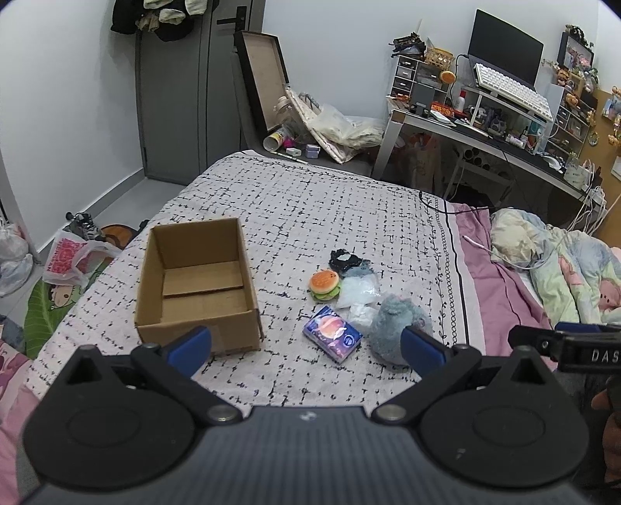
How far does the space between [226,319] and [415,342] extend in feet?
0.84

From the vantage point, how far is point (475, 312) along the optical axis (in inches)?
19.20

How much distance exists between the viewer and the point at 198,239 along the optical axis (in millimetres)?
473

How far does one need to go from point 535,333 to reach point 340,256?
1.328ft

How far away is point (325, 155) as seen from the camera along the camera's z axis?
3.330 ft

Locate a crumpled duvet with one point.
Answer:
(555,264)

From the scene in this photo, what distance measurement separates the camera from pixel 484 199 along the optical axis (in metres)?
1.18

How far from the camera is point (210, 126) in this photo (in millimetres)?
1379

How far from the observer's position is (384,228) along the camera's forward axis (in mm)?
654

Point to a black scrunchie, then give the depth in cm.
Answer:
[342,258], 53.4 cm

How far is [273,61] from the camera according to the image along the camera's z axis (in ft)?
3.40

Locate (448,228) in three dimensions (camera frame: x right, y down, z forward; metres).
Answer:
(0.378, -0.080, 0.703)

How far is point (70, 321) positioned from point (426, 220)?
82.6cm

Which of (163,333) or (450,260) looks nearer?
(163,333)

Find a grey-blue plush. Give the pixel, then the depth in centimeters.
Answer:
(392, 326), 37.1 centimeters

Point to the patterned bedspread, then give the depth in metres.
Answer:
(311, 210), 0.681 metres

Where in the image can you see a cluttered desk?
[485, 128]

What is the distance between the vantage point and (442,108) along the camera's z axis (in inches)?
35.49

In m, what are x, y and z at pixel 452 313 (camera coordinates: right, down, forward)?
(0.273, 0.102, 0.488)

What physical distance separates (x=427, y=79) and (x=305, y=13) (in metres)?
0.60

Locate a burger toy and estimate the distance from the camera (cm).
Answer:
[324, 285], 46.0 cm

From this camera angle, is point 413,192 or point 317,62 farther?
point 317,62
